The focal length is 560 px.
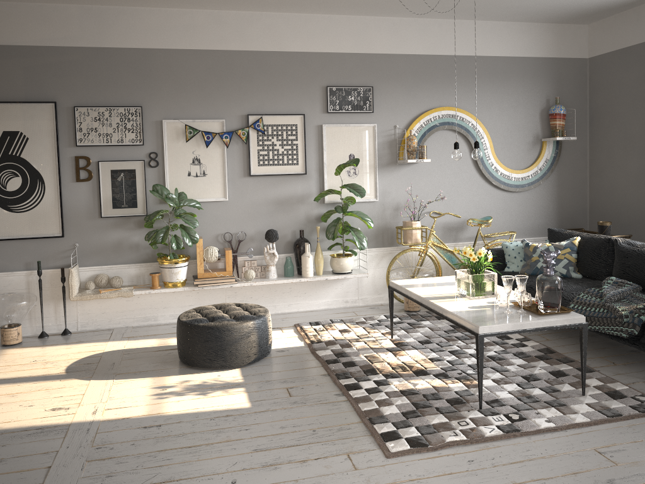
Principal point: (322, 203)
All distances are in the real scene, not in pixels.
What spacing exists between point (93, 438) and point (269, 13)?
13.3 ft

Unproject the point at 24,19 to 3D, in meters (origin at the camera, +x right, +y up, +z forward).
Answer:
(-2.66, 1.65, 4.98)

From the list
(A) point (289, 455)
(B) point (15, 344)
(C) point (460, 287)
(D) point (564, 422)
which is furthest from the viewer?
(B) point (15, 344)

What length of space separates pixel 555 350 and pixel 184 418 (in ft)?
9.16

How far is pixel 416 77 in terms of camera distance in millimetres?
5901

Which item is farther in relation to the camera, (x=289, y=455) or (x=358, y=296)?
(x=358, y=296)

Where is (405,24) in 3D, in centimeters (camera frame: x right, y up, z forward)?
(87, 188, 584)

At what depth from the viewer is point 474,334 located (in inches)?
127

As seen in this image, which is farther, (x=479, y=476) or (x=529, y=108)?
(x=529, y=108)

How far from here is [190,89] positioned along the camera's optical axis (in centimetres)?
535

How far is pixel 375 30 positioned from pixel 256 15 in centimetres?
124

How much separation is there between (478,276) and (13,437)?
9.81 feet

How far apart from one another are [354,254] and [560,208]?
2.60 metres

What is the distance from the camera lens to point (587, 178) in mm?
6472

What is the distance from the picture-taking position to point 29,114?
16.4 feet

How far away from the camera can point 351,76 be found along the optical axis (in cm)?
573

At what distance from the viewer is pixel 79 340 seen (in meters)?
4.89

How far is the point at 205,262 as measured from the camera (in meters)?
5.20

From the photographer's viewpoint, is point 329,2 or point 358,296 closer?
point 329,2

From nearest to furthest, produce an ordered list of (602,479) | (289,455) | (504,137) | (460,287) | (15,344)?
(602,479) → (289,455) → (460,287) → (15,344) → (504,137)

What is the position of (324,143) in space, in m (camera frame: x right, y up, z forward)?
(0.02, 0.62, 5.67)

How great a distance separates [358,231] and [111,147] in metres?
2.49

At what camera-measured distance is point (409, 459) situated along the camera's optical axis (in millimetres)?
2733
